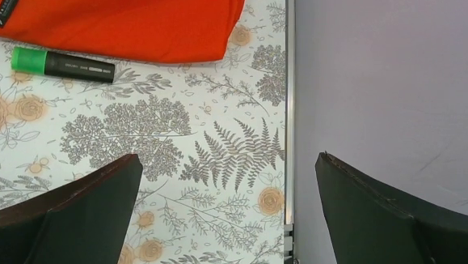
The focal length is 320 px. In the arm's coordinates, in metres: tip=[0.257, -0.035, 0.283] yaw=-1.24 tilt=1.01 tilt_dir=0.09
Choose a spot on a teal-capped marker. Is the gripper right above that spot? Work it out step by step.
Teal-capped marker: at (30, 61)
Going straight down, the gripper lands at: (154, 152)
Gap right in the image ≈ -0.138 m
Gap up in the image ≈ 0.099 m
Image right, in the arm's axes = (cos(yaw), sin(yaw)) = (cos(-1.24), sin(-1.24)) = (0.325, -0.946)
Image up, in the arm's axes = (-sin(yaw), cos(yaw)) = (0.946, 0.325)
Move = gap right × image right + gap up × image up = -0.138 × (0.325, -0.946) + 0.099 × (0.946, 0.325) = (0.049, 0.163) m
New position = tip + move = (0.257, -0.035) + (0.049, 0.163) = (0.306, 0.128) m
Distance to move = √(0.049² + 0.163²) = 0.170 m
Lined up (within 0.02 m)? 0.170 ≥ 0.02, so no
